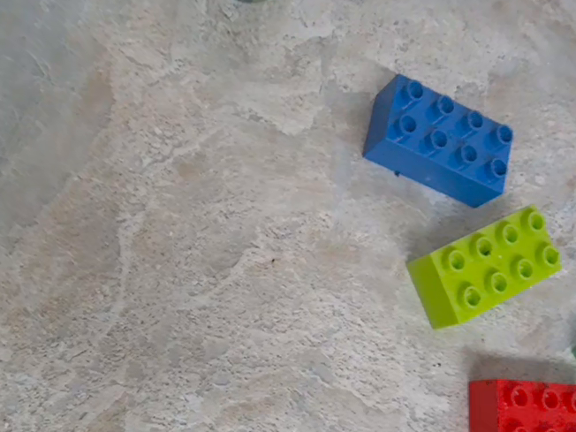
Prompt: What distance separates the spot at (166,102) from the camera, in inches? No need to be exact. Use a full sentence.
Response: The camera is separated from the spot at (166,102) by 10 inches.

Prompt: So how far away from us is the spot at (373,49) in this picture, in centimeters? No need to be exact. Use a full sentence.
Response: From the lens, the spot at (373,49) is about 30 centimeters away.

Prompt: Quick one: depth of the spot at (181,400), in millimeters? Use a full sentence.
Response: From the lens, the spot at (181,400) is about 220 millimeters away.

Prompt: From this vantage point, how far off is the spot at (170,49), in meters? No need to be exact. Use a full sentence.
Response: The camera is separated from the spot at (170,49) by 0.26 meters.

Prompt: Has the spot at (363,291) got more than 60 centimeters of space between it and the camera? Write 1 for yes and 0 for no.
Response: 0

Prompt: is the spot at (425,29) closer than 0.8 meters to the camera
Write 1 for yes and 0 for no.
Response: 1

